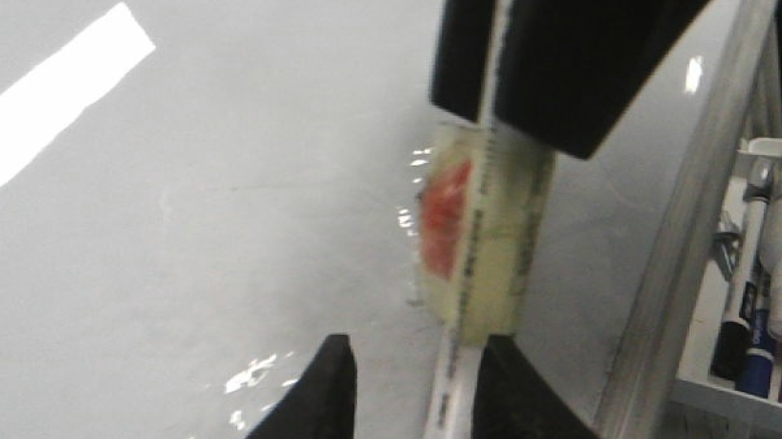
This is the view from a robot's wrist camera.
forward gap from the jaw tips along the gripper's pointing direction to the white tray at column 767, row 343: 8.5 in
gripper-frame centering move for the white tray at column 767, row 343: Right 8.0 in; down 5.3 in
